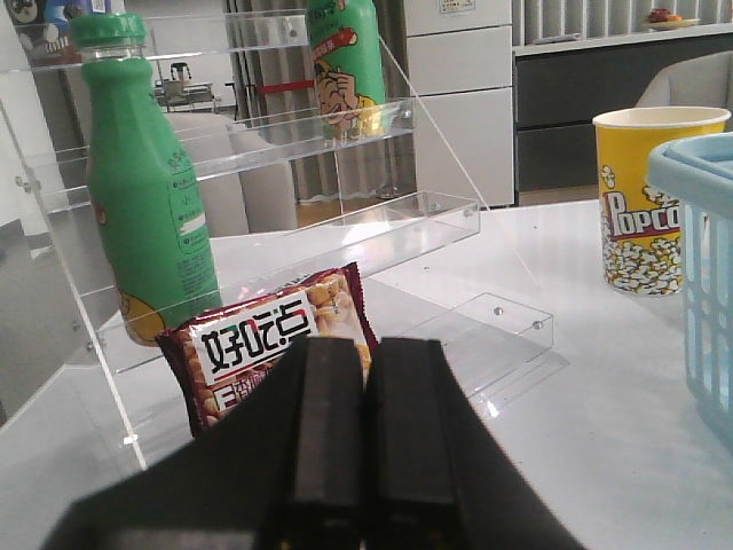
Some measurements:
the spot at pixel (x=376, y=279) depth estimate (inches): 28.0
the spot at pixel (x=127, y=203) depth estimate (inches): 13.5
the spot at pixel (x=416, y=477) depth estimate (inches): 2.9
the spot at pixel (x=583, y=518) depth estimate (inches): 13.0
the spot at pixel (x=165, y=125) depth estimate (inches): 14.0
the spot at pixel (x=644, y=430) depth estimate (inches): 15.5
